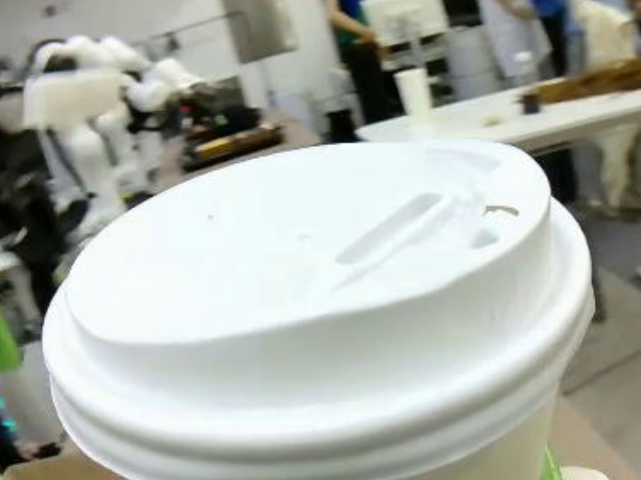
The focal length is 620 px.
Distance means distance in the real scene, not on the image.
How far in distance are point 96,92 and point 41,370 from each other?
89.97 inches

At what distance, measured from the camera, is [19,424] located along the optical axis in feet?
7.76

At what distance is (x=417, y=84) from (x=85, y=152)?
3.694 ft

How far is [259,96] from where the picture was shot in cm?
629.1

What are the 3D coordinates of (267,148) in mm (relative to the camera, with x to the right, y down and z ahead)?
(-183, -318, 2139)

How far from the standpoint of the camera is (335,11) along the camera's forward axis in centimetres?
412.9

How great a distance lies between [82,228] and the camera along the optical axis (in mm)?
2121

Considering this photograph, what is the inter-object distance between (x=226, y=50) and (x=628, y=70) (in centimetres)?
489.9

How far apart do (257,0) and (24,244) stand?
6134 mm

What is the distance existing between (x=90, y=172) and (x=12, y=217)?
5.881 feet

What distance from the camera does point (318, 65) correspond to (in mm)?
6310

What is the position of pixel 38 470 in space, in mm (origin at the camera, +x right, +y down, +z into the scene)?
(-184, 148, 354)

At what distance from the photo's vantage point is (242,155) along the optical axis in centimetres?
214.8

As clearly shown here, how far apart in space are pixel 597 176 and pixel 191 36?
4327 millimetres

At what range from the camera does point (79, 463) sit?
1.183 ft

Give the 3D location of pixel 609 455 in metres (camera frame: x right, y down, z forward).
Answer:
(0.270, 0.198, 0.508)

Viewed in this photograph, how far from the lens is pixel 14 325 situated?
229.4cm

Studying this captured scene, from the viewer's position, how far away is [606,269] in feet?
8.26
